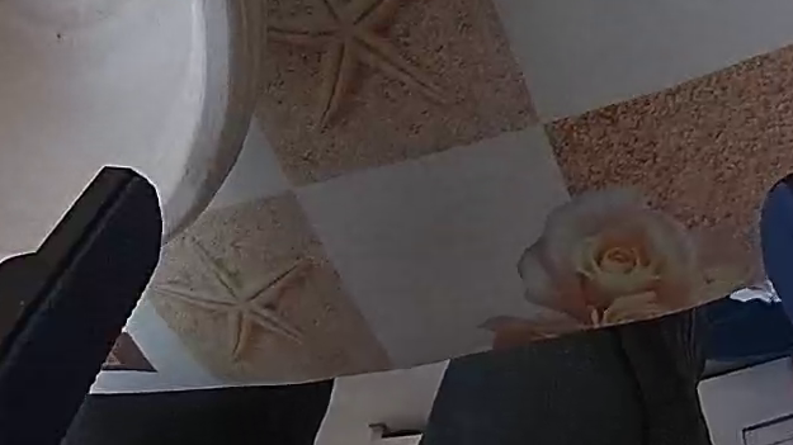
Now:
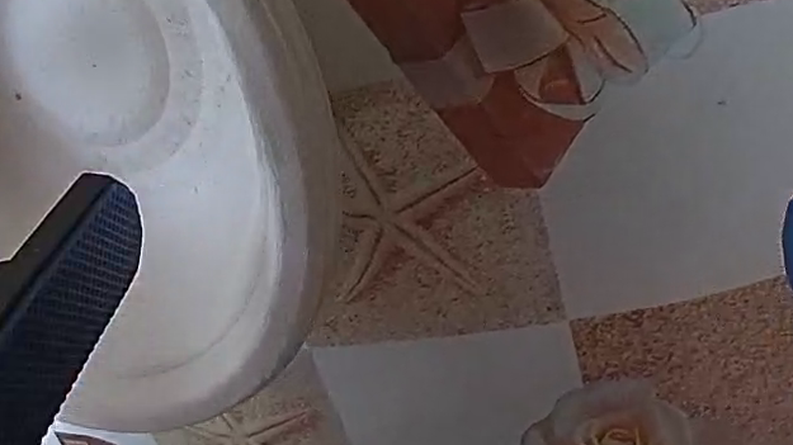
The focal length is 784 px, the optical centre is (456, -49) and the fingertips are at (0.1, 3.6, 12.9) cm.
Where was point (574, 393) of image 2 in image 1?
[563, 209]
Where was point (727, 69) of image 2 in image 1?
out of view
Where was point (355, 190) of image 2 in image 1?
[311, 6]
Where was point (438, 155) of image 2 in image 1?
out of view
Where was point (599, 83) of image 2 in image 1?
out of view
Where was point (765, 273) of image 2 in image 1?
[738, 56]
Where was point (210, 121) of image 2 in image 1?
out of view
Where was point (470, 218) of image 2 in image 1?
[425, 19]
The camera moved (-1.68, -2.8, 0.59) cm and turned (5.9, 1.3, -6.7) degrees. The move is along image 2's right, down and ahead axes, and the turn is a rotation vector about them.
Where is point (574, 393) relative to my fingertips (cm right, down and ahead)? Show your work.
Same point in image 1: (563, 209)
Lens distortion: too large to triangulate
Estimated depth ≈ 19.1 cm
Right of the camera ≈ 3.3 cm
Down from the camera ≈ 12.3 cm
From the fingertips = (right, down, depth) - fingertips = (3.3, 12.3, 19.1) - (0.1, 3.6, 12.9) = (3.2, 8.7, 6.2) cm
Between the fingers? no
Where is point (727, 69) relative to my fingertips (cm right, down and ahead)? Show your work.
Same point in image 1: out of view, so can't triangulate
Estimated depth ≈ 15.7 cm
Right of the camera ≈ 5.7 cm
Down from the camera ≈ 2.5 cm
From the fingertips = (right, down, depth) - fingertips = (5.7, 2.5, 15.7) - (0.1, 3.6, 12.9) = (5.6, -1.1, 2.8) cm
Between the fingers? no
